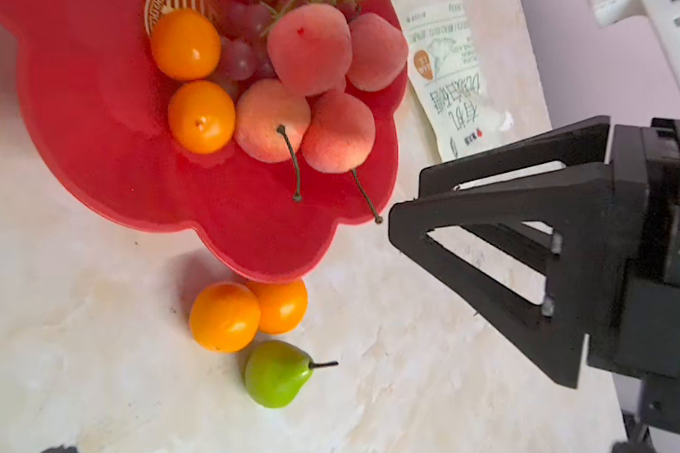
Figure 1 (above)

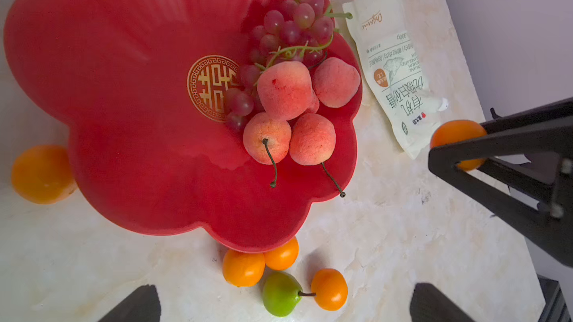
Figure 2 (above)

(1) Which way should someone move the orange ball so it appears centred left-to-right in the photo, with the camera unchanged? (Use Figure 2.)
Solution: right
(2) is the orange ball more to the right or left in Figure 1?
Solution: left
